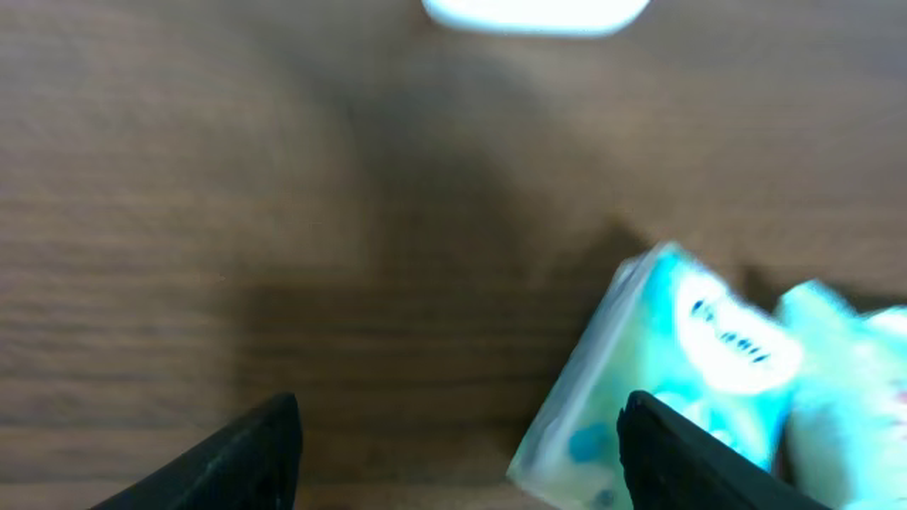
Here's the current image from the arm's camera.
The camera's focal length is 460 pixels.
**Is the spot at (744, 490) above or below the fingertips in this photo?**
Below.

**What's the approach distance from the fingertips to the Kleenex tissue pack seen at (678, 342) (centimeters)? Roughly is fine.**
Roughly 2 centimeters.

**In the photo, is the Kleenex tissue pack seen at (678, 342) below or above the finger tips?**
Above.

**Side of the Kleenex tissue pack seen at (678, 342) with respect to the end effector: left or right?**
Right.

